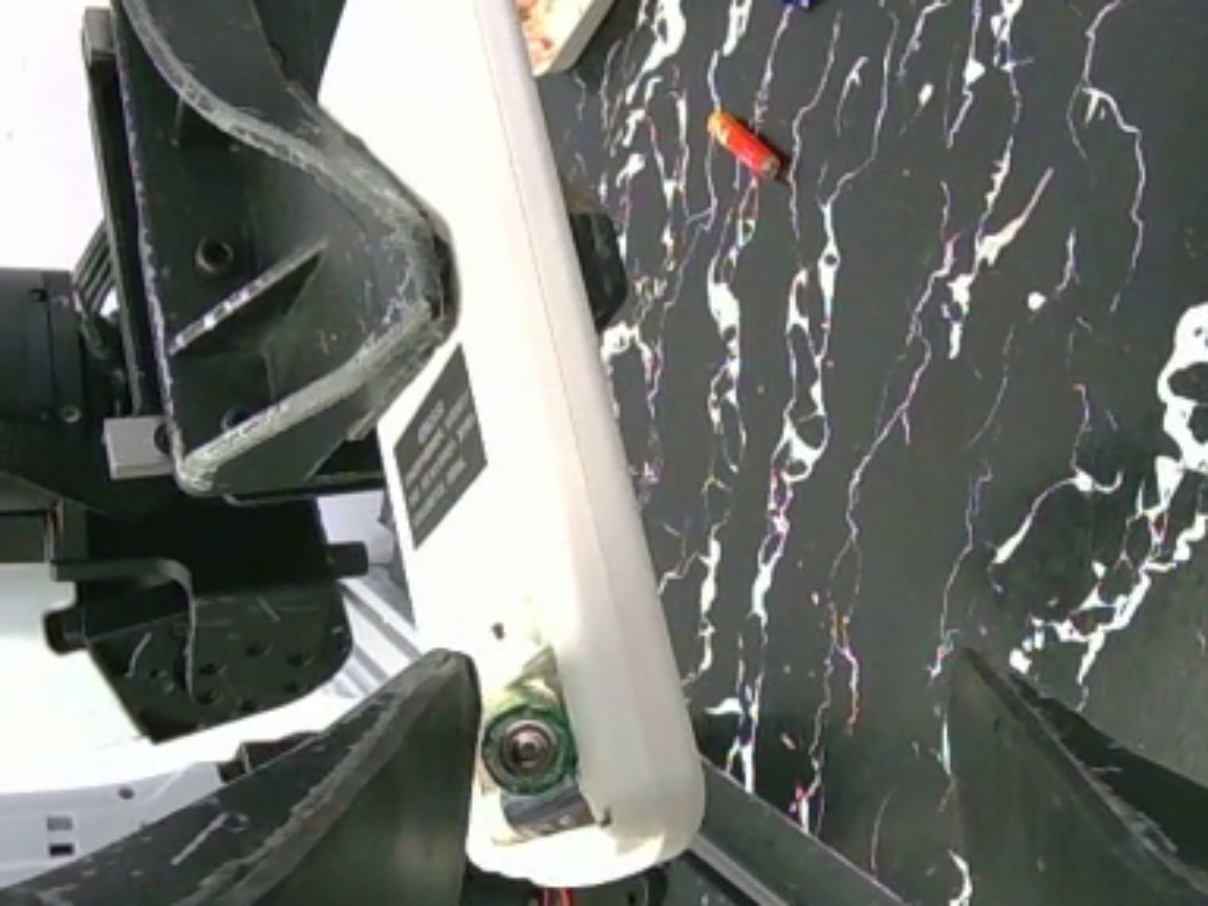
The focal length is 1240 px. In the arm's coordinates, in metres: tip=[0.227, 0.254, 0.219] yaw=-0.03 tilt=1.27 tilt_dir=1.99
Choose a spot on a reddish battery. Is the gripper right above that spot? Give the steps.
Reddish battery: at (731, 130)
Spot straight below the gripper: (718, 683)
Gap right in the image: about -0.243 m
Gap up in the image: about 0.225 m
Image right, in the arm's axes = (cos(yaw), sin(yaw)) = (cos(-0.03), sin(-0.03)) = (1.000, -0.030)
Image up, in the arm's axes = (-sin(yaw), cos(yaw)) = (0.030, 1.000)
Move = gap right * image right + gap up * image up = -0.243 * (1.000, -0.030) + 0.225 * (0.030, 1.000) = (-0.236, 0.232) m
Goal = tip + move = (0.227, 0.254) + (-0.236, 0.232) = (-0.009, 0.486) m
Distance to move = sqrt((-0.236)^2 + 0.232^2) = 0.331 m
Lined up (within 0.02 m)? 0.331 >= 0.02, so no
